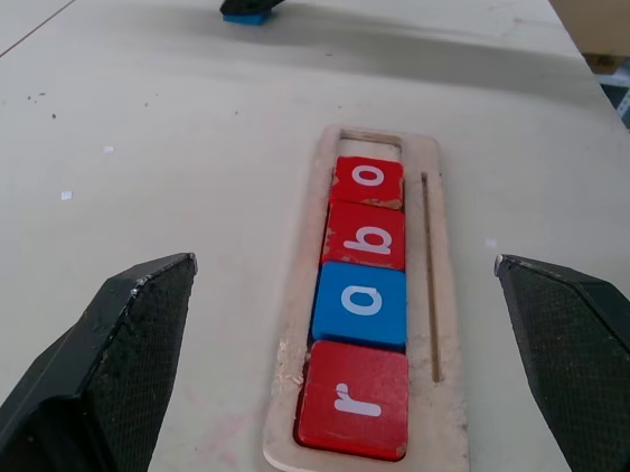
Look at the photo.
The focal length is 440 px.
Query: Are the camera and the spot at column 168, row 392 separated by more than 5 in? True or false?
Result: false
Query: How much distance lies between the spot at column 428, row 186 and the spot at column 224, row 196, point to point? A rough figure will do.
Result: 4 in
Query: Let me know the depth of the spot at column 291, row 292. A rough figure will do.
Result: 6 in
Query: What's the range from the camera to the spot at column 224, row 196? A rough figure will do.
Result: 8 in
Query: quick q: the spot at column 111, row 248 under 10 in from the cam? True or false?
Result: true
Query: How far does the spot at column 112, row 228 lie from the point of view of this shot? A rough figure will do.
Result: 7 in
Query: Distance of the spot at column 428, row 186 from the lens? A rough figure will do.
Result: 8 in
